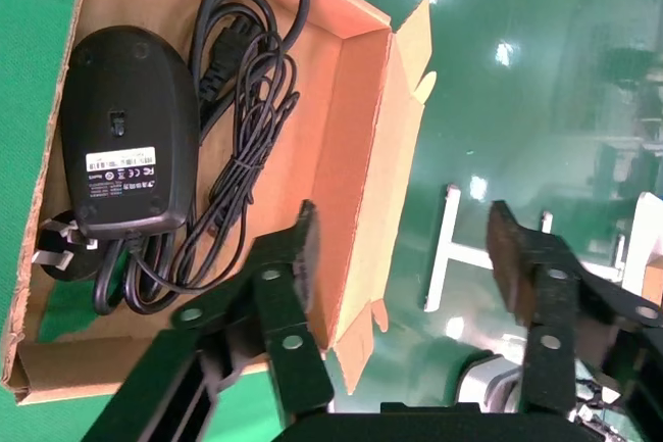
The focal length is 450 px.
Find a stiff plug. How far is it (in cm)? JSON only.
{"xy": [61, 241], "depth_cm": 21.0}
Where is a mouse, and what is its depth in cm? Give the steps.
Pixel: (125, 145)
Opposite edges: (117, 25), (142, 235)
Apparent span = √((142 - 117)² + (235 - 25)²) = 211 px
True span ≈ 9.7 cm
Distance from the camera = focal length · true span / apparent span = 450 · 9.7 / 211 = 20.7 cm
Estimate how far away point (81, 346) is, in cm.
23.6
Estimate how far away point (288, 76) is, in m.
0.309
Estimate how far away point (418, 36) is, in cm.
35.1
